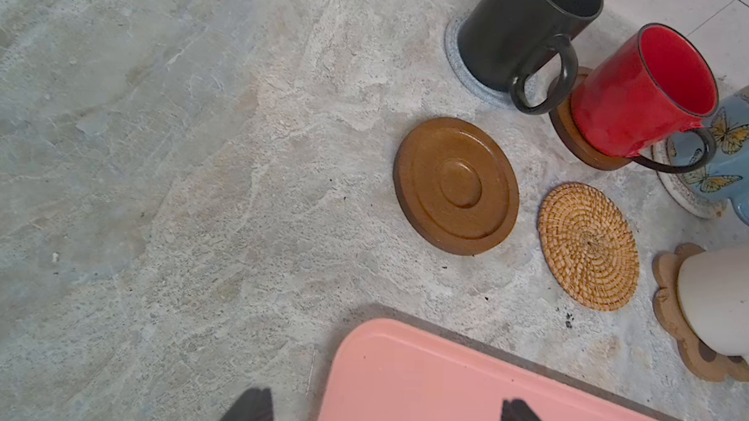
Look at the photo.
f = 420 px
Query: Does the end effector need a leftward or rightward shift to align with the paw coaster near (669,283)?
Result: It's right for the paw coaster near (669,283).
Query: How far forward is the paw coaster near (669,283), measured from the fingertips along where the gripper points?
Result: 23.6 cm along the approach axis.
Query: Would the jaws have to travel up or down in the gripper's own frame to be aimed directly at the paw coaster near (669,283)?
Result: It's down in the gripper's frame.
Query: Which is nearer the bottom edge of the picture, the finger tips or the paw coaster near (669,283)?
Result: The finger tips are closer to the bottom edge than the paw coaster near (669,283).
